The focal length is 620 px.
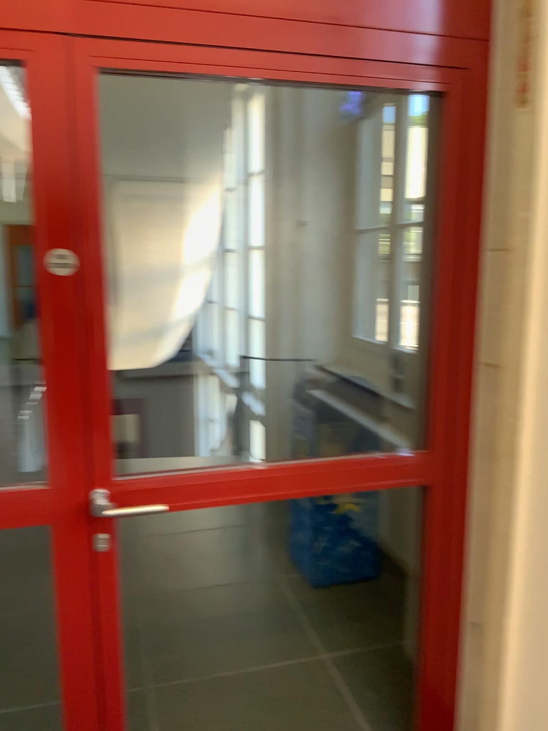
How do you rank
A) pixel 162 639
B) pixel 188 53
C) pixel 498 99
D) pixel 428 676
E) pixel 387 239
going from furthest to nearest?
1. pixel 387 239
2. pixel 162 639
3. pixel 428 676
4. pixel 498 99
5. pixel 188 53

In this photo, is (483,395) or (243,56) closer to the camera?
(243,56)

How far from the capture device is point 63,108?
1.34 m

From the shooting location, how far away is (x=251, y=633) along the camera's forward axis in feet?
8.98

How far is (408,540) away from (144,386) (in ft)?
7.17

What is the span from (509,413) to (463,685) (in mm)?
853

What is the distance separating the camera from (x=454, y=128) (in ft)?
5.25

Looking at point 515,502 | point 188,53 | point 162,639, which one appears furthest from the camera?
point 162,639

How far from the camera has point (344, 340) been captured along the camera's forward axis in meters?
3.84

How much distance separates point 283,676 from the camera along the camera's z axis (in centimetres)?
246

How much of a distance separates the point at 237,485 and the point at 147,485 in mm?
231

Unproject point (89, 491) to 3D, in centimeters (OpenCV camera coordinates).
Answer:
(-45, 31, 151)

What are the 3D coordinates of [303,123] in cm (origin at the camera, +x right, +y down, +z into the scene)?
(20, -162, 413)

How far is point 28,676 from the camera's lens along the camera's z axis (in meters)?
2.46

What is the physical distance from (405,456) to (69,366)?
37.4 inches

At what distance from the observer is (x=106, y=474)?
5.01ft

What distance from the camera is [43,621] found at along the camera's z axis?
2786 millimetres

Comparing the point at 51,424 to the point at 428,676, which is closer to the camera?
the point at 51,424

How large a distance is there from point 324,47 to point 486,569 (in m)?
1.47

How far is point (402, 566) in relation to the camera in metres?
3.29

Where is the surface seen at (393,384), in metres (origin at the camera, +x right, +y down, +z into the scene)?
(0.62, 0.10, 3.20)

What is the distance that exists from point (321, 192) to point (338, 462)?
8.79ft

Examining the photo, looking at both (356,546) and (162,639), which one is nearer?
(162,639)
